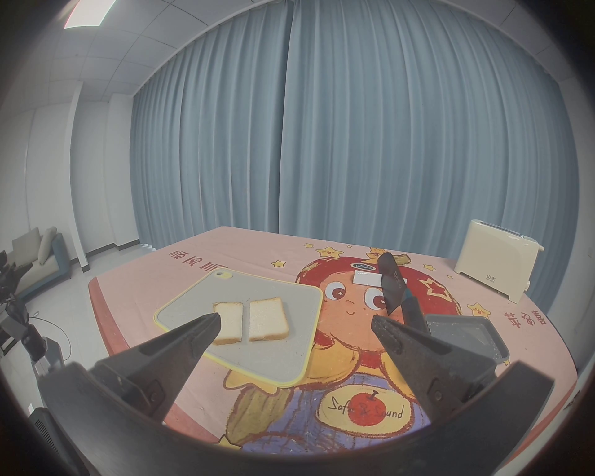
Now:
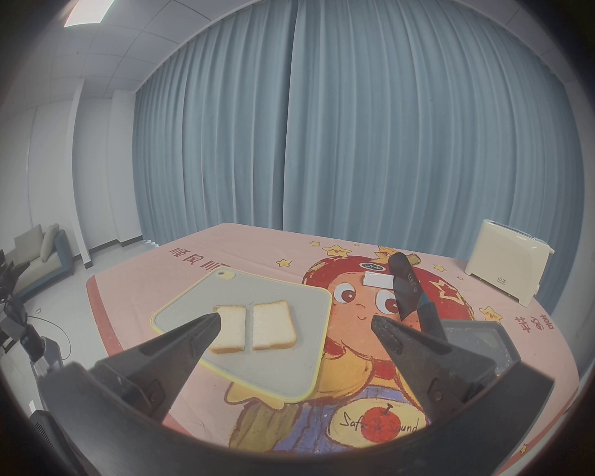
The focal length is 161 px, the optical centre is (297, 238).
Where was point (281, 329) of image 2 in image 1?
[275, 322]
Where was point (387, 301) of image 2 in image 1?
[375, 298]
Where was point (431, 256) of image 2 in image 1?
[422, 256]
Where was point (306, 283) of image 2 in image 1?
[299, 281]
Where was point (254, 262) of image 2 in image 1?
[250, 263]
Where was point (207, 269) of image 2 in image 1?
[206, 270]
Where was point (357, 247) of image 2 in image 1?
[349, 249]
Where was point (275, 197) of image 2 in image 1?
[271, 201]
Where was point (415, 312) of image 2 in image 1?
[399, 307]
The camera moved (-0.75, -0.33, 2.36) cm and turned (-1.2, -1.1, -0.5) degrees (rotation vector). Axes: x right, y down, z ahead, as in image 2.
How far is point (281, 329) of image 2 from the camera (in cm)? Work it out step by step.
Same point in image 1: (275, 322)
Lens distortion: too large to triangulate
Depth by eye ≈ 19.6 cm
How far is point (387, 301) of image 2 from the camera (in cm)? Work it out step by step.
Same point in image 1: (375, 298)
Lens distortion: too large to triangulate
Depth by eye ≈ 25.5 cm
